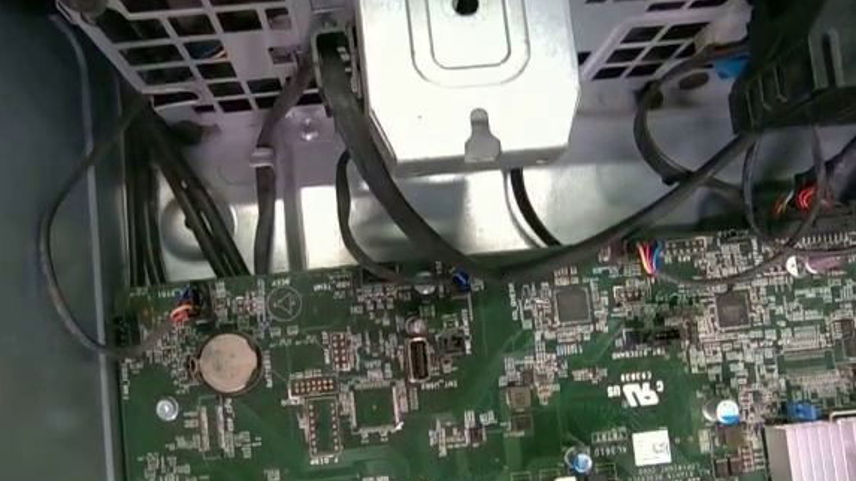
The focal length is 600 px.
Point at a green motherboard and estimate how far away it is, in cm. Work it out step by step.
Location: (342, 407)
Edge pixels: (126, 457), (767, 457)
Size in pixels = 767 - 126 = 641 px
True size ≈ 22.6 cm
Depth = focal length · true size / size in pixels = 600 · 22.6 / 641 = 21.2 cm
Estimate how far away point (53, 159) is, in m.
0.18
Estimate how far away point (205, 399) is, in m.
0.21
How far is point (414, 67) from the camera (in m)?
0.13
